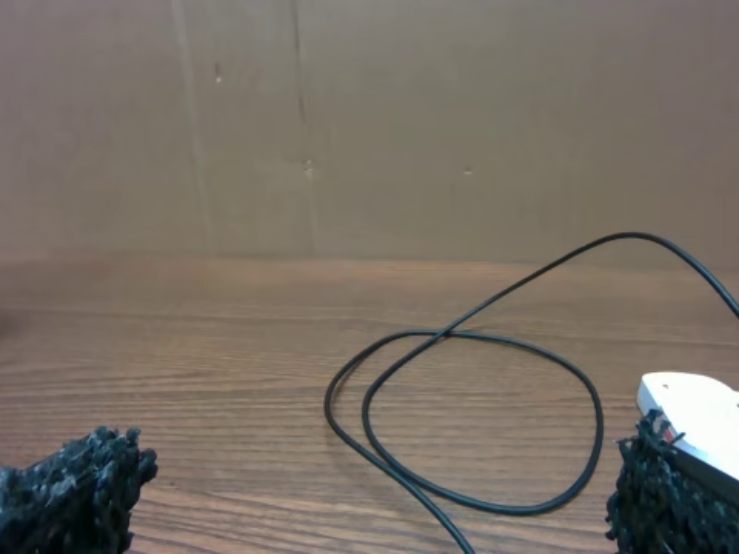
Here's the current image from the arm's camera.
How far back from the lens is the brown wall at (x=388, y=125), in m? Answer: Maybe 0.580m.
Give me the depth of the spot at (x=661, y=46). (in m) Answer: About 0.500m.
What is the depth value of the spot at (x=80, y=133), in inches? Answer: I'd say 25.2in.
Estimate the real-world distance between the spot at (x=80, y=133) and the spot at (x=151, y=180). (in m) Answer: The distance is about 0.104m.
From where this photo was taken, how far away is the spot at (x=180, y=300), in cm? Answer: Estimated at 56.2cm.
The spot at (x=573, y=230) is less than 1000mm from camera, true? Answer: Yes
